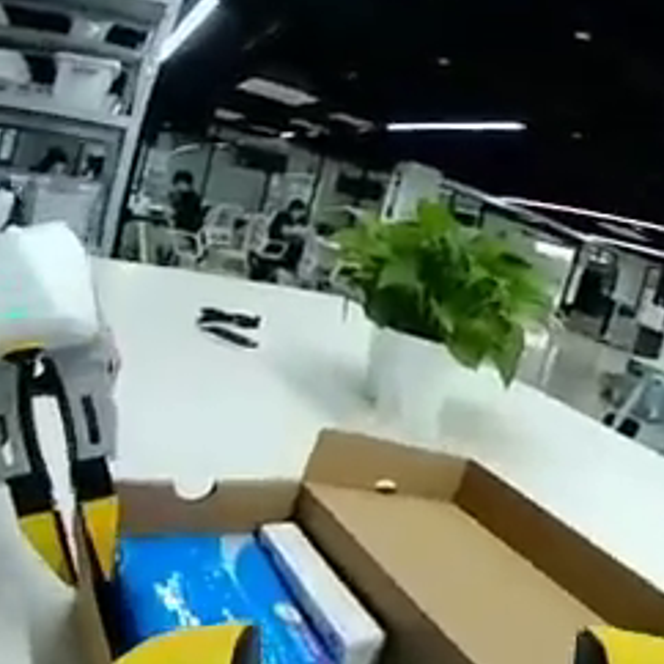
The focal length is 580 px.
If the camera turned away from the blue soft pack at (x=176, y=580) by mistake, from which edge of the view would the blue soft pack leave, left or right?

left

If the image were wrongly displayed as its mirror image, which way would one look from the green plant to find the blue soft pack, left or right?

right

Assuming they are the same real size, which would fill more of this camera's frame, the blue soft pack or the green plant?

the blue soft pack

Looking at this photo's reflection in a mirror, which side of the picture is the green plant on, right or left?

left

